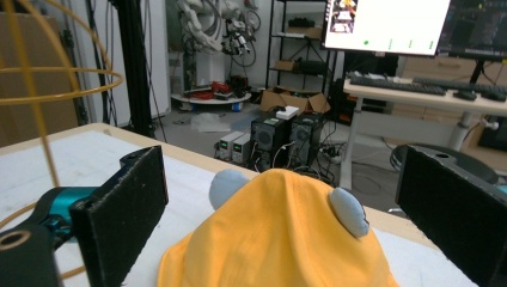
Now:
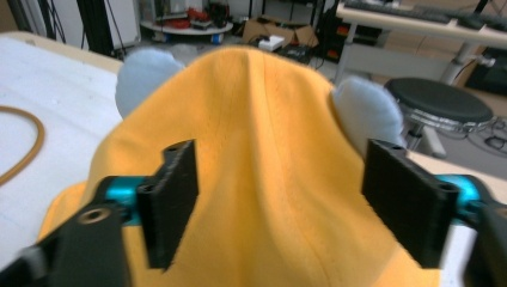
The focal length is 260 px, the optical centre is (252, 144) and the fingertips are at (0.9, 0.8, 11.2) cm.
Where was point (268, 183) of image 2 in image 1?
[297, 245]
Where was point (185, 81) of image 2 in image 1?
[250, 189]
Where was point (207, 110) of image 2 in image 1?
[261, 203]
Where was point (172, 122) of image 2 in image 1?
[243, 210]
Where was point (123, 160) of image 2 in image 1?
[218, 232]
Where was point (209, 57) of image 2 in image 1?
[263, 176]
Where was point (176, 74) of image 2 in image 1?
[245, 185]
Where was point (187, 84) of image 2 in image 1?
[250, 190]
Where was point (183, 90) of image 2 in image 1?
[249, 193]
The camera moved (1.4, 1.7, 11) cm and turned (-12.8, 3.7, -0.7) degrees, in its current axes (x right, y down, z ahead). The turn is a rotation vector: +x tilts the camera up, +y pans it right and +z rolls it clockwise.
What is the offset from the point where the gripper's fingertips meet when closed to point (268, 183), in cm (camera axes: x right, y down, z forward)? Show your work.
Same point in image 1: (297, 245)
Lens distortion: small
Corrected for the turn = (297, 245) rotated by (12.8, -3.7, 0.7) degrees = (277, 182)
Disparity in x = 277 − 268 = 9 px, too small to triangulate
Depth by eye ≈ 9.9 cm
Right of the camera = (x − centre x) × depth ÷ focal length = (268 − 252) × 9.9 ÷ 260 = 0.6 cm
Down from the camera = (y − centre y) × depth ÷ focal length = (183 − 144) × 9.9 ÷ 260 = 1.5 cm
From the fingertips = (right, down, depth) − fingertips = (0.6, 1.5, 9.9) − (0.9, 0.8, 11.2) = (-0.3, 0.7, -1.3) cm
Is that point where the fingertips would close? yes
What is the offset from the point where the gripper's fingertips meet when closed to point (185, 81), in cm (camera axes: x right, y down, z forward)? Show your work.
Same point in image 1: (250, 189)
Lens distortion: small
Corrected for the turn = (250, 189) rotated by (12.8, -3.7, 0.7) degrees = (233, 130)
Disparity in y = 130 − 81 = 49 px
Pixels from centre = 130 − 144 = -14 px
Depth = (focal length × move down − pixels from centre × move ahead) ÷ disparity = (260 × 1.7 − (-14) × 11) ÷ 49 = (442 − (-154)) ÷ 49 = 596 ÷ 49 = 12.2 cm
Right of the camera = (x − centre x) × depth ÷ focal length = (185 − 252) × 12.2 ÷ 260 = -3.1 cm
Down from the camera = (y − centre y) × depth ÷ focal length = (81 − 144) × 12.2 ÷ 260 = -3.0 cm
From the fingertips = (right, down, depth) − fingertips = (-3.1, -3.0, 12.2) − (0.9, 0.8, 11.2) = (-4.0, -3.8, 1.0) cm
Is that point where the fingertips would close? no
